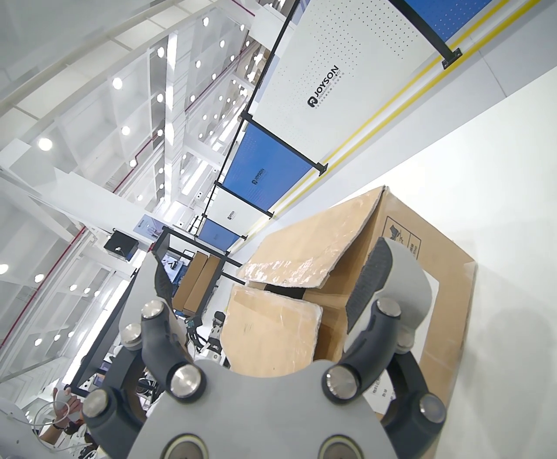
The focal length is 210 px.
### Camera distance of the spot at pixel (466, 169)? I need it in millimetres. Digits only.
292

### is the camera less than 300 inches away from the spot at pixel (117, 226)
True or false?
True

